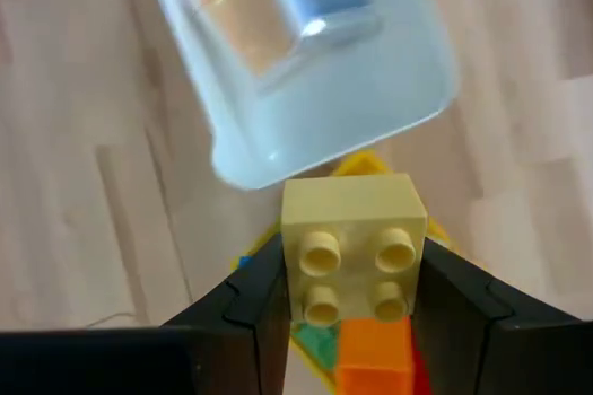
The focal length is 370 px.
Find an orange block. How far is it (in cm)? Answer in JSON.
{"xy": [374, 366], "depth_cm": 15.9}
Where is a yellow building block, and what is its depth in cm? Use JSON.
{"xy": [355, 216], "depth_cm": 8.1}
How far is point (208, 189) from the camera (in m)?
0.280
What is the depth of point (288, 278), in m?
0.086
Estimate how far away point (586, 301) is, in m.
0.270
